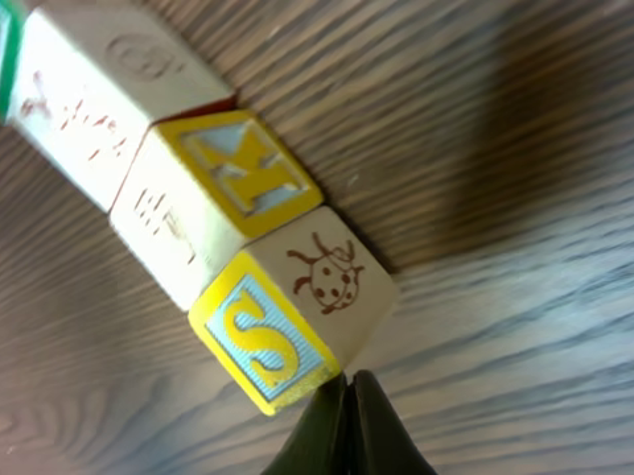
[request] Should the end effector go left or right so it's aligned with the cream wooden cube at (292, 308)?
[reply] Left.
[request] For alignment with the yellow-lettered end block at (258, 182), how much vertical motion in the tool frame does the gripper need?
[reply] Up 41 mm.
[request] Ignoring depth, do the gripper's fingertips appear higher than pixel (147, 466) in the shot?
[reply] Yes.
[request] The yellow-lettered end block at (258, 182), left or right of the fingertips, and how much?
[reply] Left 20 mm.
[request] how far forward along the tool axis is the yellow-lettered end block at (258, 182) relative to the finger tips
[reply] 22 mm.
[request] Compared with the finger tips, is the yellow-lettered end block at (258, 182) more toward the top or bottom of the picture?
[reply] Top.
